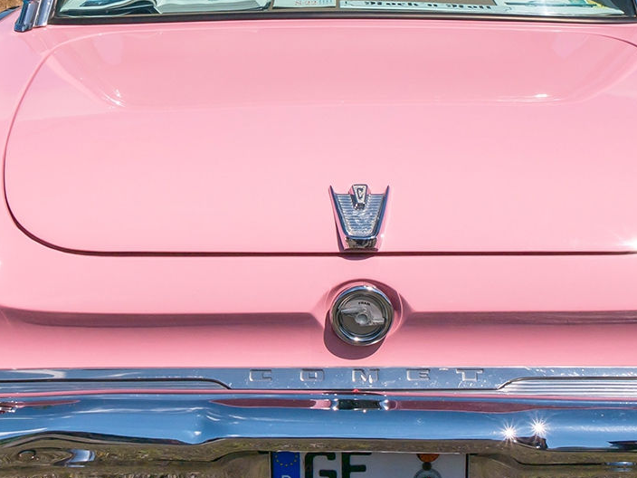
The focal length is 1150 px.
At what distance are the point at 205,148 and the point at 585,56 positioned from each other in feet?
3.22

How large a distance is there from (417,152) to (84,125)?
63 cm

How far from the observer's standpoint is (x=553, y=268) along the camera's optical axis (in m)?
1.89

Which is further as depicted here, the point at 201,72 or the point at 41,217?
the point at 201,72

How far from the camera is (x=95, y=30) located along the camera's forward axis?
2.81m

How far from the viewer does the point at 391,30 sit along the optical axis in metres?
2.73

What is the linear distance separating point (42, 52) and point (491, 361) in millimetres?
1318

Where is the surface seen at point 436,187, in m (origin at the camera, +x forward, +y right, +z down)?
(1.95, 0.20, -0.09)

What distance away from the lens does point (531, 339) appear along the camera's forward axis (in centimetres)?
192

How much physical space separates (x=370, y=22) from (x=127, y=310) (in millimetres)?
1190

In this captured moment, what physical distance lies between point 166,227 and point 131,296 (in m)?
0.13

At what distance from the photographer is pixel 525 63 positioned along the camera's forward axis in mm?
2490

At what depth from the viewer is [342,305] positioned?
6.18 ft

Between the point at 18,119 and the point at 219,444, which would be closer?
the point at 219,444

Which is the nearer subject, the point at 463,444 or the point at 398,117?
the point at 463,444

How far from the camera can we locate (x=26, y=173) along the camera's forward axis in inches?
80.0

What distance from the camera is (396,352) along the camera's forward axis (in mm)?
1915

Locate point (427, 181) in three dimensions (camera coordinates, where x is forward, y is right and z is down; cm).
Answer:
(196, 19, -10)

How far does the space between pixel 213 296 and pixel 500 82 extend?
0.83 meters

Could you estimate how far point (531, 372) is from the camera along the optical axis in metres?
1.92

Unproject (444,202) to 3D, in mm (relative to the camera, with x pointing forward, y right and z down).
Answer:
(1931, 213, -62)
